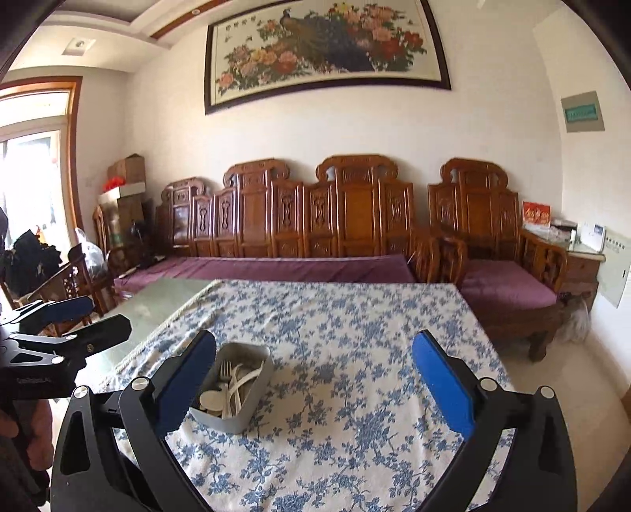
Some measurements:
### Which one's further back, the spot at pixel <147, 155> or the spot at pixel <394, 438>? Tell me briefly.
The spot at pixel <147, 155>, it's more distant.

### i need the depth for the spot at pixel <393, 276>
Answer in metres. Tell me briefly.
It's 1.17 meters away.

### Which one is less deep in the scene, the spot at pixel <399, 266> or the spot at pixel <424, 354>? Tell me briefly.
The spot at pixel <424, 354>, I think.

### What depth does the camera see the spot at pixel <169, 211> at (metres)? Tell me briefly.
1.80 meters from the camera.

